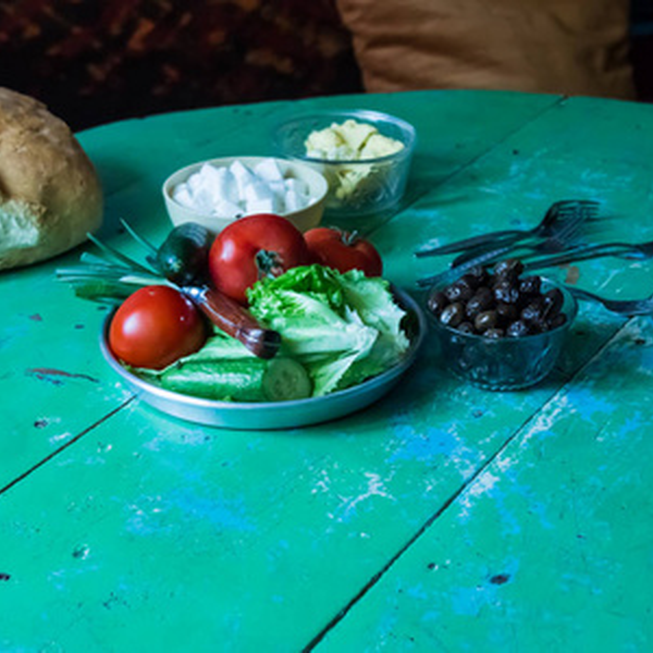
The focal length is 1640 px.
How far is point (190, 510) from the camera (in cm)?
98.5
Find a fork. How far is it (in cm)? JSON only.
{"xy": [521, 233], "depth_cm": 127.3}
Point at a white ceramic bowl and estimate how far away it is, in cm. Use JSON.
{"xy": [249, 162], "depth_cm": 135.2}
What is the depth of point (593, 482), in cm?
99.0
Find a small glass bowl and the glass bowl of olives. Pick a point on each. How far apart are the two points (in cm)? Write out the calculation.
Small glass bowl: pixel (503, 351), depth ≈ 105.7 cm
Glass bowl of olives: pixel (501, 325), depth ≈ 105.7 cm
Offset across the image ≈ 1.7 cm
Depth offset = 105.7 - 105.7 = 0.0 cm
Total distance = √(offset across the image² + depth offset²) = √(1.7² + 0.0²) = 1.7 cm
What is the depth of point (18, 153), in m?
1.28
